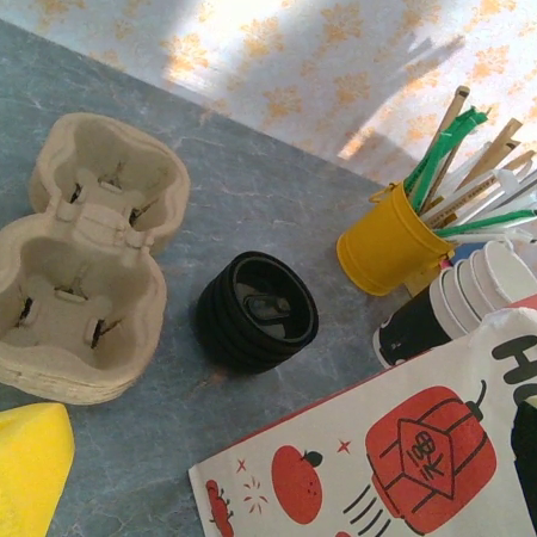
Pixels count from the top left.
- how wide would u say the brown pulp cup carrier is
A rough figure will do. Don't use digits.
- Ten centimetres
- I need to know which is nearer the camera, the yellow straw pot or the brown pulp cup carrier.
- The brown pulp cup carrier
- Please determine how far apart the brown pulp cup carrier near 59,322 and the yellow straw pot near 388,247 are. A rough figure will do. Don't use digits.
- Thirty-four centimetres
